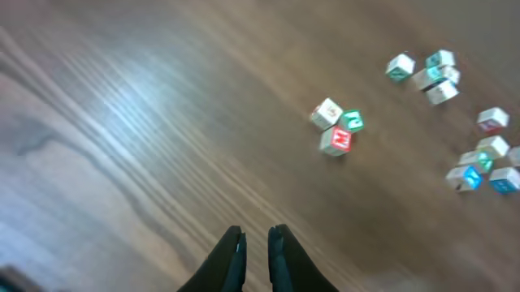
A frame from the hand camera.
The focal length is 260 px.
Out of the green cube located at x=351, y=118 and the blue-faced cube located at x=401, y=65, the one further from the camera is the blue-faced cube.
